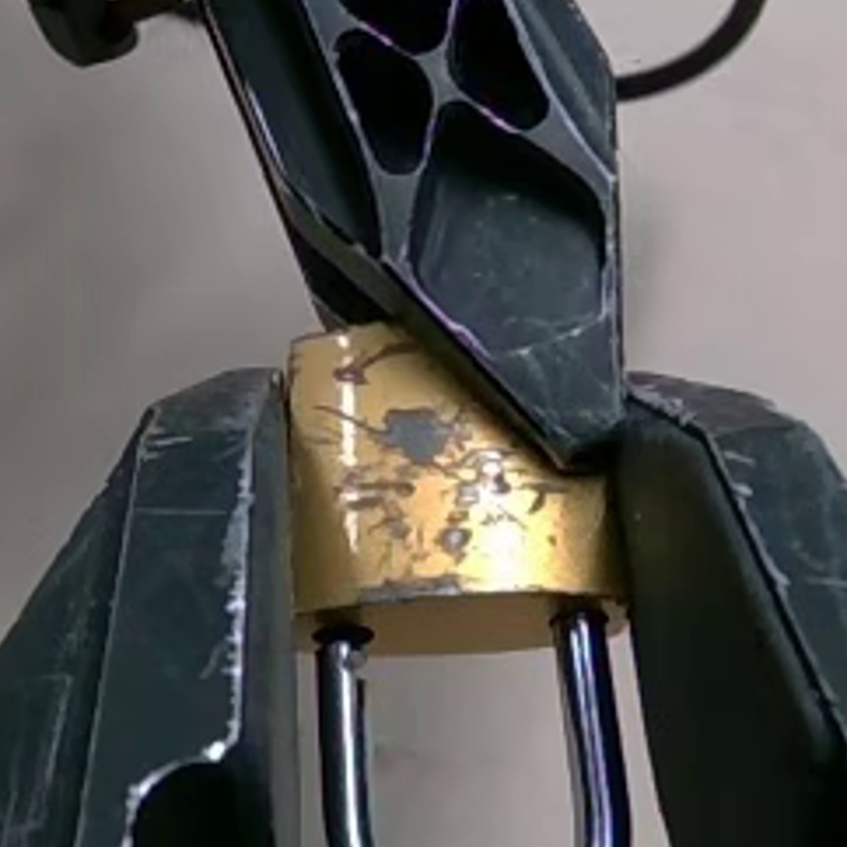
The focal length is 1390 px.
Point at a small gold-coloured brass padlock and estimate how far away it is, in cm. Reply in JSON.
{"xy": [442, 537], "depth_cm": 9.3}
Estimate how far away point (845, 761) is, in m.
0.062
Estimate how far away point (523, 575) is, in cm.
9.1
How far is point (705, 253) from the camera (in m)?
0.288
